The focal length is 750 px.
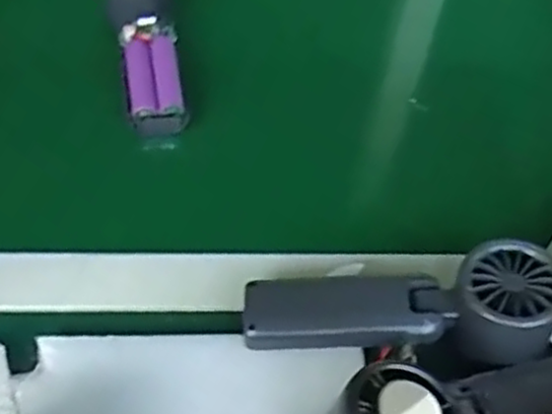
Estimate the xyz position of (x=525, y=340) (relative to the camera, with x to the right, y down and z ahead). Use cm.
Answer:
(13.1, 7.1, 39.8)

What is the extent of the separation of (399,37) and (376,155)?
0.494 ft

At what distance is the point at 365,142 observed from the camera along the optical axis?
3.031ft

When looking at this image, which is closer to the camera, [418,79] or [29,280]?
[29,280]

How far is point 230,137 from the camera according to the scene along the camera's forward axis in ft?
2.906

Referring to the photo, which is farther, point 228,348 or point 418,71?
point 418,71

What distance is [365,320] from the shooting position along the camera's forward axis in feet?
1.313

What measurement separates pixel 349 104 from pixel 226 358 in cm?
55.2

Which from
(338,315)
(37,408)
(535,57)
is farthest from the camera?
(535,57)

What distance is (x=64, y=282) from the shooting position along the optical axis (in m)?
0.430

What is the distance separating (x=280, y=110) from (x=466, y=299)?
1.735ft

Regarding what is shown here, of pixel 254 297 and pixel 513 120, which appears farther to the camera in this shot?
pixel 513 120

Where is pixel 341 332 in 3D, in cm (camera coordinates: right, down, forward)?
(3.5, 6.8, 39.9)

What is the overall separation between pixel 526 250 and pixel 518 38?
51.4cm

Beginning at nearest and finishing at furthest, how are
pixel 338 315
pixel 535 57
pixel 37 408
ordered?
pixel 37 408
pixel 338 315
pixel 535 57

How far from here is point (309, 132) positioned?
0.912 meters

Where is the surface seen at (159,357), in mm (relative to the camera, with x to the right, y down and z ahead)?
(-63, 81, 392)

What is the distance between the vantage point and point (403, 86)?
2.900ft

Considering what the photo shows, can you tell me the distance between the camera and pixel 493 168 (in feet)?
3.072

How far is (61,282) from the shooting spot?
0.430 meters

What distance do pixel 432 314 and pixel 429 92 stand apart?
0.564 meters

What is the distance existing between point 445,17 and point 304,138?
20.4 centimetres

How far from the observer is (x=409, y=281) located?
1.340 ft
